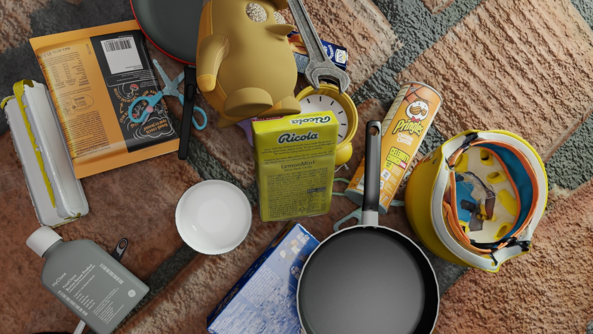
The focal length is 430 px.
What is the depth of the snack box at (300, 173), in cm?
64.7
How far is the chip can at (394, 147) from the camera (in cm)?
70.4
